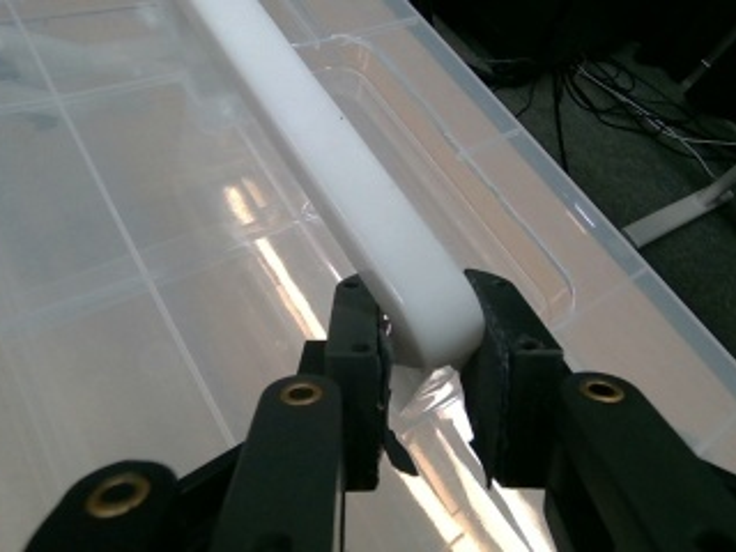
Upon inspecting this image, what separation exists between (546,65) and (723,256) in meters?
0.765

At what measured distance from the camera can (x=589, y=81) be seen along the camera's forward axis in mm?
1668

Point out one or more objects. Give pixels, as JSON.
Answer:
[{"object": "long white handle bar", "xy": [353, 182]}]

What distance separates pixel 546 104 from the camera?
1.566 metres

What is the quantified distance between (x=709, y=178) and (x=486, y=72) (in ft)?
2.573

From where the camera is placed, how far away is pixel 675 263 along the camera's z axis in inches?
53.35

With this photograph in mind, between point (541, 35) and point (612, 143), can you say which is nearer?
point (541, 35)

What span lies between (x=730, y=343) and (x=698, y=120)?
855 mm

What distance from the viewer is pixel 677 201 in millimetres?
1468

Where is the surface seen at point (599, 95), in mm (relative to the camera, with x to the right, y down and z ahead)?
(771, -602, 1642)

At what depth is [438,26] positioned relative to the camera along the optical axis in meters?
1.615

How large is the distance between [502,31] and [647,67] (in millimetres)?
690

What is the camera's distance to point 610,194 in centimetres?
143.0

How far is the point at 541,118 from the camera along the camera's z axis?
1528 mm

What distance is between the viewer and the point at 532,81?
62.59 inches

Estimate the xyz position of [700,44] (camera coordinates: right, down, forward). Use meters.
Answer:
(1.123, -0.781, 1.651)
